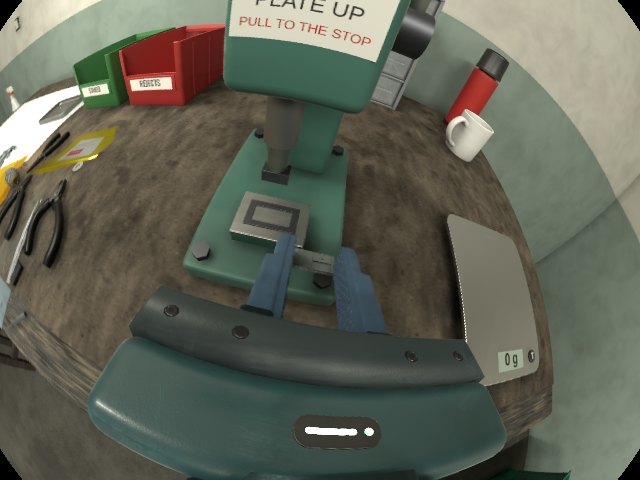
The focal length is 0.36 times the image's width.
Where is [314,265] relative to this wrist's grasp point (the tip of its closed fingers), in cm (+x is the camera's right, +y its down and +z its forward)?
(-0.1, 0.8, 0.1)

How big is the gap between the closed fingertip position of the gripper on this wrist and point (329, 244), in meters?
0.050

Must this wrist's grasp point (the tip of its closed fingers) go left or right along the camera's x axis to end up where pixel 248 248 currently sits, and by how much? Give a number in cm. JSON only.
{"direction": "left", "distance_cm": 5.5}

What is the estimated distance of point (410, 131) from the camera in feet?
1.376

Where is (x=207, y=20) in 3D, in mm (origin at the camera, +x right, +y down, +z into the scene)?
(-330, -643, 395)

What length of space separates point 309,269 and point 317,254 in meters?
0.013

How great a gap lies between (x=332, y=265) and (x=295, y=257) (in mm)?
26

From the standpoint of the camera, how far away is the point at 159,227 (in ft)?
0.633

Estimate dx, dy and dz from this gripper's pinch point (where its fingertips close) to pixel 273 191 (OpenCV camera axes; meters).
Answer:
(-0.042, -0.057, 0.066)

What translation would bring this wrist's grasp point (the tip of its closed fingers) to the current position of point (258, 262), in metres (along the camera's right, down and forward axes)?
(-0.046, 0.009, 0.025)

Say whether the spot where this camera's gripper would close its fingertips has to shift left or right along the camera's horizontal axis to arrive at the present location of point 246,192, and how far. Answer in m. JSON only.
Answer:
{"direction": "left", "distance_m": 0.062}

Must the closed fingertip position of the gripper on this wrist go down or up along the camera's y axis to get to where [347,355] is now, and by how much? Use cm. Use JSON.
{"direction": "down", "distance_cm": 2.2}

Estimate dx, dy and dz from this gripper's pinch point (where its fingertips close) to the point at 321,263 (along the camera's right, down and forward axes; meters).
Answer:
(0.004, 0.007, 0.004)

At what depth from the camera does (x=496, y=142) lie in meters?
0.616

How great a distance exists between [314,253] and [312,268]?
0.041 ft

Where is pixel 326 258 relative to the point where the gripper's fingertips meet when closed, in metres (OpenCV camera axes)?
(0.007, 0.004, 0.006)

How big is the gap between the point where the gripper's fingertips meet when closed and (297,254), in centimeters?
1.2

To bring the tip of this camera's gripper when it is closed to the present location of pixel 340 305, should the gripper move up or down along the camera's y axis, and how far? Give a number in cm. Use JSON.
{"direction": "down", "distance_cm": 2.5}

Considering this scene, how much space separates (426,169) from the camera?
351mm

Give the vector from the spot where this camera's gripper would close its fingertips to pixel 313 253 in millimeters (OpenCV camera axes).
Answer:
(-1, 0, 6)
